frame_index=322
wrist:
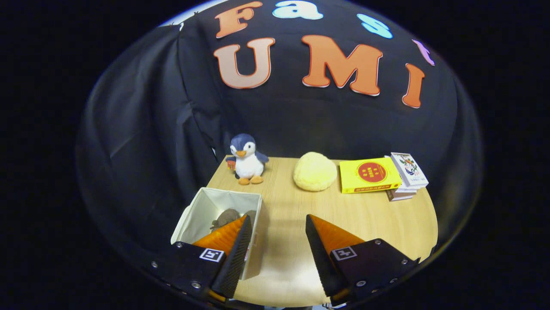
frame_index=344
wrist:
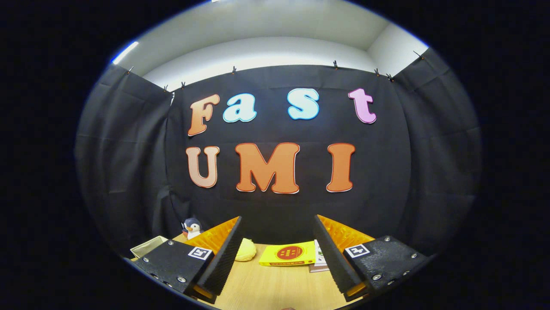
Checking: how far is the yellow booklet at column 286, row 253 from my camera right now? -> 19.7 inches
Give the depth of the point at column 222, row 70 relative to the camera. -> 39.1 inches
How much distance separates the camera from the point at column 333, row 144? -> 29.5 inches
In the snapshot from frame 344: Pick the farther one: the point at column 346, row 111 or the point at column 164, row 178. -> the point at column 164, row 178
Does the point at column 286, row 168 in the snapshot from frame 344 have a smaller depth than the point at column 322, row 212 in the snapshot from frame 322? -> no
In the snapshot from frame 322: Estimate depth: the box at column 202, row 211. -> 13.7 inches
